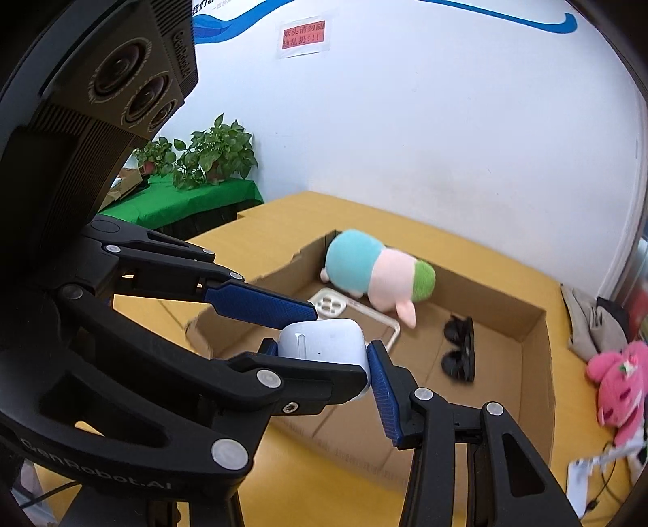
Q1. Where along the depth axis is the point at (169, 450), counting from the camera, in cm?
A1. That's 2.8 centimetres.

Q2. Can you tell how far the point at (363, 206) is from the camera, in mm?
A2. Roughly 918 millimetres.

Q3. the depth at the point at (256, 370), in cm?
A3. It's about 6.0 centimetres away.

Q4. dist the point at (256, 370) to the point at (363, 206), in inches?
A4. That's roughly 36.5 inches.

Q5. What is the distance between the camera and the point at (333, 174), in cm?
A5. About 94.6 centimetres from the camera.

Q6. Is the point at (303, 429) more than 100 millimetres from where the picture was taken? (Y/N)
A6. Y

